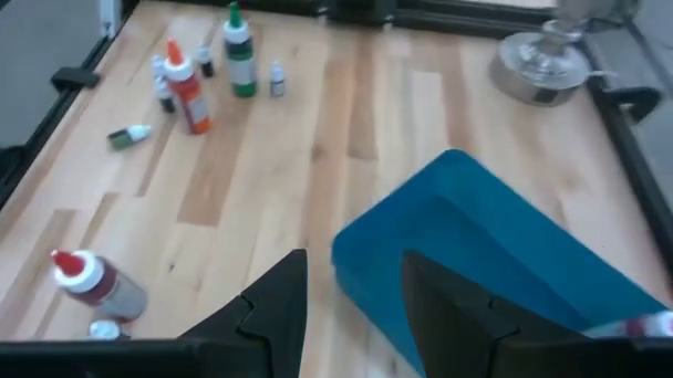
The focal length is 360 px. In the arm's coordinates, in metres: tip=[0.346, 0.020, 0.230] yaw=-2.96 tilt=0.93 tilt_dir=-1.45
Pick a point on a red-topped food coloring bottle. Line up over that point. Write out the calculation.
Red-topped food coloring bottle: at (93, 282)
Going straight down, the gripper lands at: (307, 372)
Gap right in the picture ≈ -0.162 m
Gap up in the picture ≈ 0.046 m
Picture right, in the arm's axes = (cos(yaw), sin(yaw)) = (cos(-2.96), sin(-2.96)) = (-0.984, -0.181)
Picture up, in the arm's axes = (-sin(yaw), cos(yaw)) = (0.181, -0.984)
Move = gap right × picture right + gap up × picture up = -0.162 × (-0.984, -0.181) + 0.046 × (0.181, -0.984) = (0.168, -0.016) m
Target = tip + move = (0.346, 0.020) + (0.168, -0.016) = (0.514, 0.004) m
Length of the move = √(0.168² + (-0.016)²) = 0.169 m
Lined up before the move (within 0.02 m)? 0.169 ≥ 0.02, so no
